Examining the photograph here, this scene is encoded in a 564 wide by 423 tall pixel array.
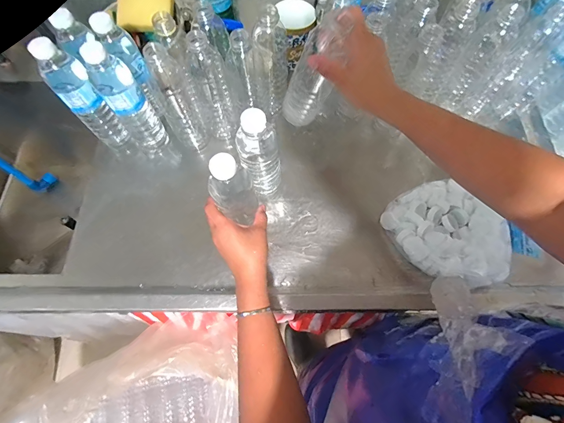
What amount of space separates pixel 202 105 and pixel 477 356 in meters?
0.55

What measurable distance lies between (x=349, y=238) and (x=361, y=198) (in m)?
0.13

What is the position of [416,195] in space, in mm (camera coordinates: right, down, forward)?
(236, -27, 523)

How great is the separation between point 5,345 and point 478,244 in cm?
135.2

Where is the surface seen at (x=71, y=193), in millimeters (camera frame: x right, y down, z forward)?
(-695, -60, 989)

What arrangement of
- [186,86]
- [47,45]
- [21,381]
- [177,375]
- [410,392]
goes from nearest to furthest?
[410,392] < [47,45] < [186,86] < [177,375] < [21,381]

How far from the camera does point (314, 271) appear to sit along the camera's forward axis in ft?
1.66

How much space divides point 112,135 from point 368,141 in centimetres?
51.9

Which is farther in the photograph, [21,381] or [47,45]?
[21,381]

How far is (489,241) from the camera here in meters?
0.47

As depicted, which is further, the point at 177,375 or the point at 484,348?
the point at 177,375

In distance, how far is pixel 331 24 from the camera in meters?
0.35

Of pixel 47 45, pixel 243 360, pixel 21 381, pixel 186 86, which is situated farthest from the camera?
pixel 21 381

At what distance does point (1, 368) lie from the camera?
94.9 centimetres

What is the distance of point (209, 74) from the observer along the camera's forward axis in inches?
21.06

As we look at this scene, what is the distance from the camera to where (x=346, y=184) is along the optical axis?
0.63 meters

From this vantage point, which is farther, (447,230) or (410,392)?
(447,230)

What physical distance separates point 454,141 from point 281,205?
0.966 ft

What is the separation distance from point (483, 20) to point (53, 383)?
161.5 centimetres

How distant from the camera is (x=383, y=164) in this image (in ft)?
2.12

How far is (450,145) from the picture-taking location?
348 mm

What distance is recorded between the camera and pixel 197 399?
2.854 ft

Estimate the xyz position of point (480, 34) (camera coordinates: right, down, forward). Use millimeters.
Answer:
(340, -303, 512)
